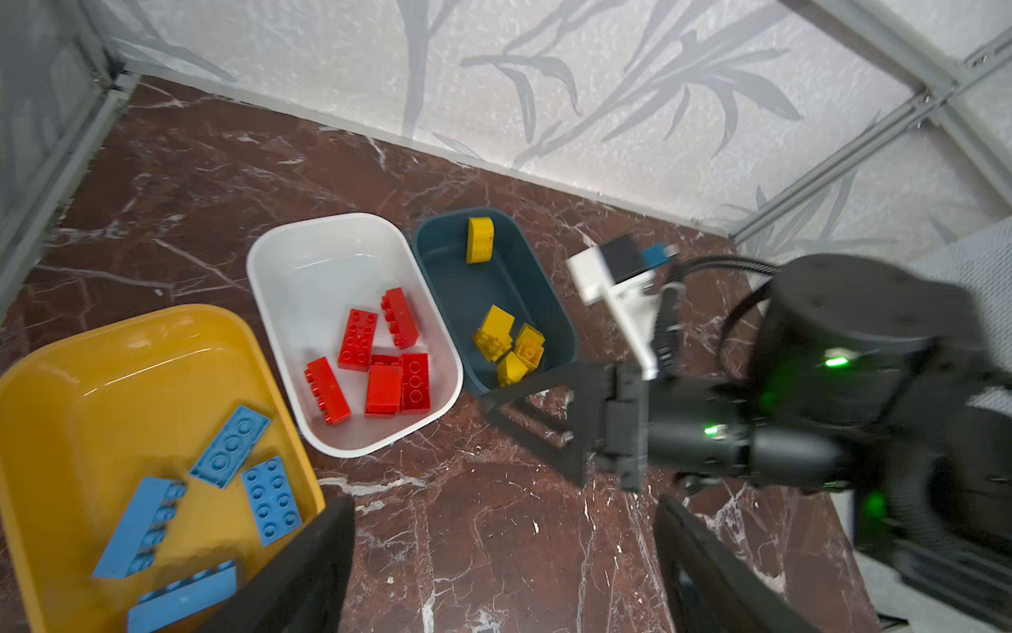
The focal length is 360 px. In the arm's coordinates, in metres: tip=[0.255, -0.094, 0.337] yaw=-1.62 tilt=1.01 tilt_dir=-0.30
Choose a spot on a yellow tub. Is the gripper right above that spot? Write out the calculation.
Yellow tub: at (117, 403)
Spot straight below the gripper: (381, 521)
Error right in the image: about -0.244 m
Error up in the image: about 0.091 m
Image right, in the arm's axes = (cos(yaw), sin(yaw)) = (cos(-1.62), sin(-1.62)) = (-0.049, -0.999)
Image up, in the arm's axes = (-sin(yaw), cos(yaw)) = (0.999, -0.049)
Move = error right * image right + error up * image up = -0.244 * (-0.049, -0.999) + 0.091 * (0.999, -0.049) = (0.103, 0.239) m
Target = tip + move = (0.255, -0.094) + (0.103, 0.239) = (0.358, 0.145) m
Length of the move = sqrt(0.103^2 + 0.239^2) = 0.260 m
Lined up (within 0.02 m)? 0.260 >= 0.02, so no
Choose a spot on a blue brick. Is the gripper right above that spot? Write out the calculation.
Blue brick: at (230, 449)
Spot straight below the gripper: (381, 521)
Error right in the image: about -0.146 m
Error up in the image: about 0.057 m
Image right, in the arm's axes = (cos(yaw), sin(yaw)) = (cos(-1.62), sin(-1.62)) = (-0.049, -0.999)
Image up, in the arm's axes = (-sin(yaw), cos(yaw)) = (0.999, -0.049)
Move = error right * image right + error up * image up = -0.146 * (-0.049, -0.999) + 0.057 * (0.999, -0.049) = (0.064, 0.143) m
Target = tip + move = (0.255, -0.094) + (0.064, 0.143) = (0.319, 0.049) m
Length of the move = sqrt(0.064^2 + 0.143^2) = 0.157 m
Lined up (within 0.02 m)? 0.157 >= 0.02, so no
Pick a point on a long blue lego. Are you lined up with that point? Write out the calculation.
Long blue lego: at (128, 557)
Spot straight below the gripper: (381, 521)
Error right in the image: about -0.184 m
Error up in the image: about -0.020 m
Image right, in the arm's axes = (cos(yaw), sin(yaw)) = (cos(-1.62), sin(-1.62)) = (-0.049, -0.999)
Image up, in the arm's axes = (-sin(yaw), cos(yaw)) = (0.999, -0.049)
Move = error right * image right + error up * image up = -0.184 * (-0.049, -0.999) + (-0.020) * (0.999, -0.049) = (-0.011, 0.185) m
Target = tip + move = (0.255, -0.094) + (-0.011, 0.185) = (0.244, 0.091) m
Length of the move = sqrt((-0.011)^2 + 0.185^2) = 0.185 m
Lined up (within 0.02 m)? 0.185 >= 0.02, so no
